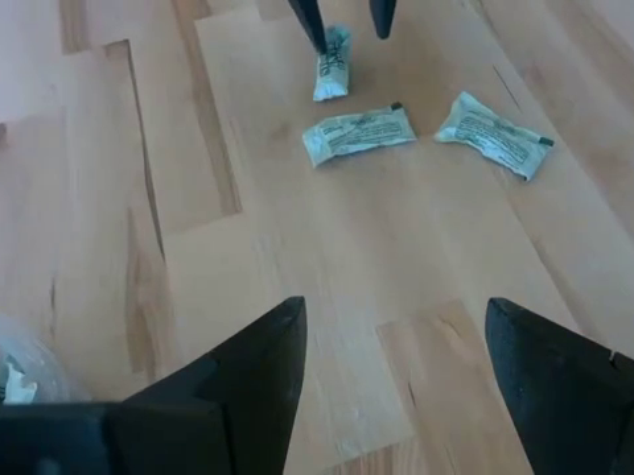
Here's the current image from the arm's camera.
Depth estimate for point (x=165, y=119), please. 25.9 cm
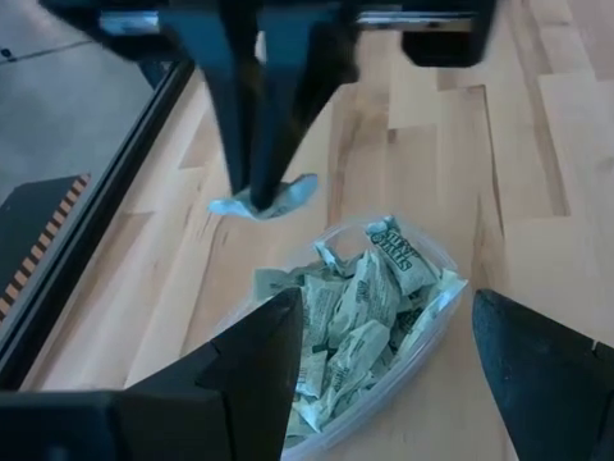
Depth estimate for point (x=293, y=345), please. 9.4 cm
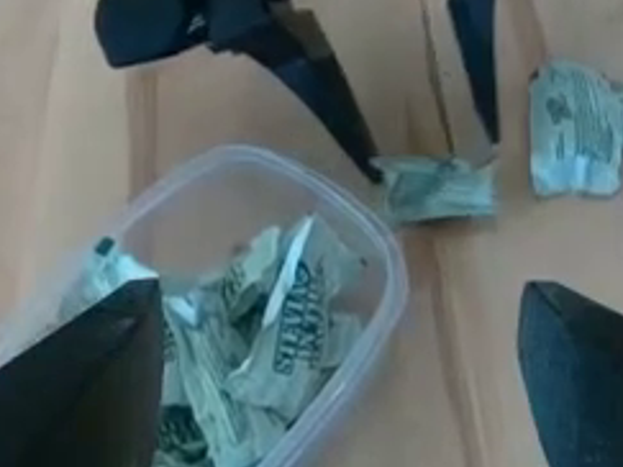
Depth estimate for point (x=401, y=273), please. 27.4 cm
